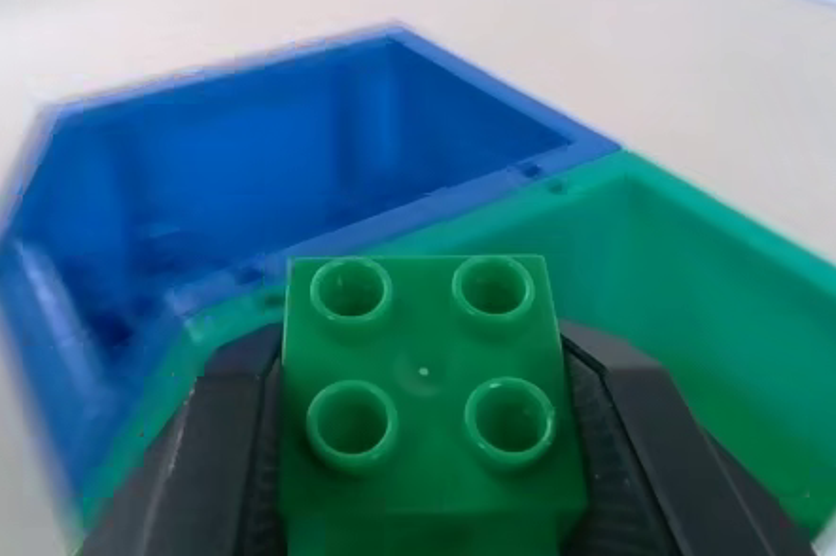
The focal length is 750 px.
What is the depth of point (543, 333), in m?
0.084
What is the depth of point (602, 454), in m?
0.070
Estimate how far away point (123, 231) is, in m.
0.277
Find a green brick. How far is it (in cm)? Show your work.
Location: (430, 445)
Opposite edges: (285, 409), (569, 406)
Apparent span = sqrt((569 - 285)^2 + (409 - 406)^2) = 284 px
True span ≈ 3.0 cm
Distance from the camera = focal length * true span / apparent span = 750 * 3.0 / 284 = 7.9 cm
